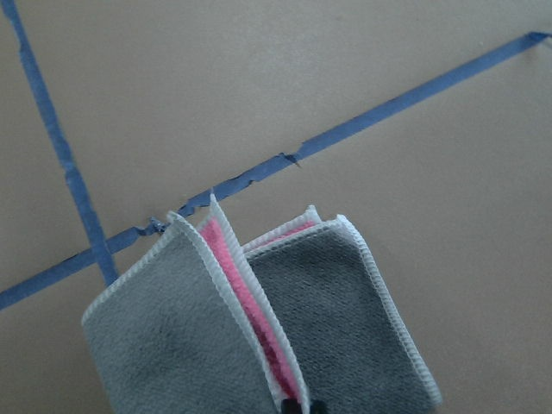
(1) What depth would a depth sensor at the camera report for pixel (384, 285)?
Solution: 21.7 cm
(2) How far does the camera sit from pixel (445, 297)?
Solution: 22.6 cm
(3) What depth would a depth sensor at the camera report for pixel (417, 151)?
Solution: 25.0 cm
(4) If I'm looking through this camera, how far away is pixel (422, 234)?
Solution: 23.6 cm
(5) What depth would a depth sensor at the camera report for pixel (11, 222)?
Solution: 25.3 cm
(6) distance from camera to pixel (471, 283)?
Solution: 22.7 cm
(7) Report the depth value at pixel (87, 213).
Solution: 25.2 cm
